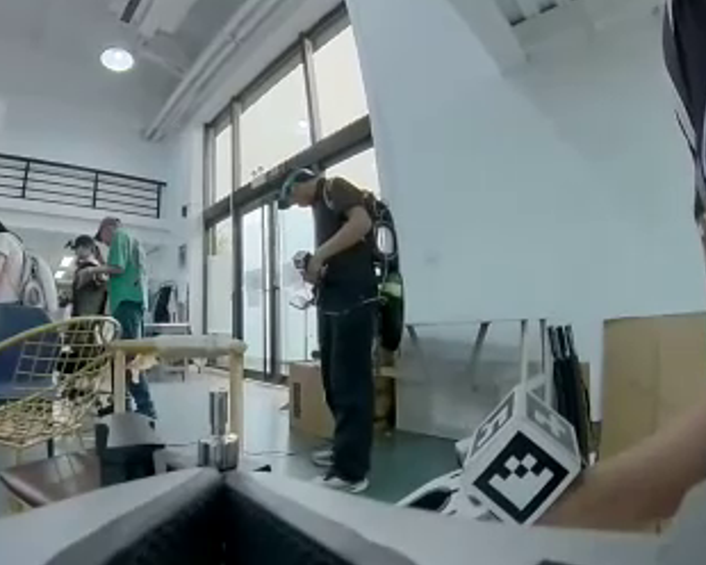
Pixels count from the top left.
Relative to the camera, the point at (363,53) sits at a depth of 3.0 metres.
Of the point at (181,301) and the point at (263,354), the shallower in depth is the point at (263,354).
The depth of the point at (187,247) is 4.9 metres.
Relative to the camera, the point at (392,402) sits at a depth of 2.4 metres.
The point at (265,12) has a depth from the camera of 3.6 metres.
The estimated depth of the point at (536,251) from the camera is 2.2 metres.
